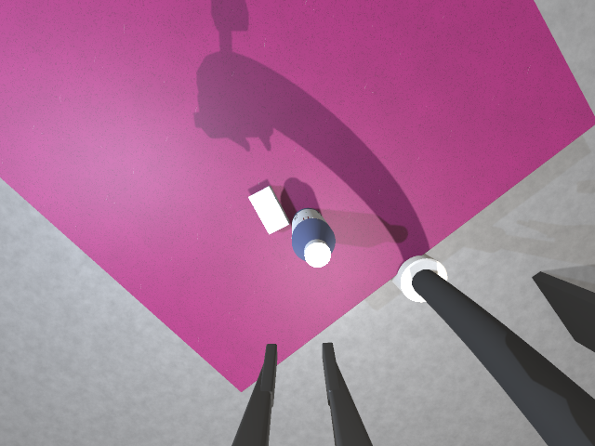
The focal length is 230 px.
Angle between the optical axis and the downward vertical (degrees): 12
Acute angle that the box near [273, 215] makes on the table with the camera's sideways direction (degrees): 63
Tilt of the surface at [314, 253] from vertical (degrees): 90
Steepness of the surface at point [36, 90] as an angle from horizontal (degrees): 0
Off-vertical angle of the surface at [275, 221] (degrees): 90
